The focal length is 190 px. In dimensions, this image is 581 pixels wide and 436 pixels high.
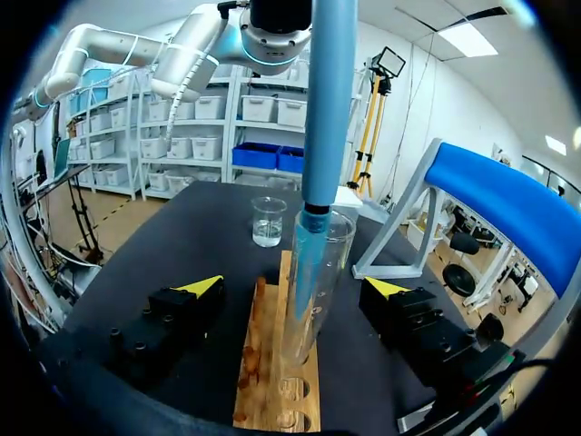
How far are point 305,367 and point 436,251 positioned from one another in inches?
97.81

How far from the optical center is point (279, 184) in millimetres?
2128

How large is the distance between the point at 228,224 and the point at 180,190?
1.783 m

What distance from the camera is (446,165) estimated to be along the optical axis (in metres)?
0.197

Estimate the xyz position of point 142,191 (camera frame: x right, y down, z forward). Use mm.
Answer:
(-1897, -265, 1840)

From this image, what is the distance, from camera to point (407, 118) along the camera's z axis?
1.966 metres

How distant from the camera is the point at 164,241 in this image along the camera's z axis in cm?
32.6

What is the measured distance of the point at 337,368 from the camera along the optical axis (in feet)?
0.563

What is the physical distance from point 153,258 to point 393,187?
8.892ft

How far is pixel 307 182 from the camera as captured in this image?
6.7 cm

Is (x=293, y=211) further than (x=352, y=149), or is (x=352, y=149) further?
(x=352, y=149)

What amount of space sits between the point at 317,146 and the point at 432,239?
0.353 metres

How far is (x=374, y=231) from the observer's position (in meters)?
0.493

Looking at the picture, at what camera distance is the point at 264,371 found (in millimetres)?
148

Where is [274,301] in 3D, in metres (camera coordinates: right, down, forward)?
(-0.027, 0.121, 0.241)

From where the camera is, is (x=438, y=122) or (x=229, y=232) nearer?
(x=229, y=232)

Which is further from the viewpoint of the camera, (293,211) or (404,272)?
(293,211)

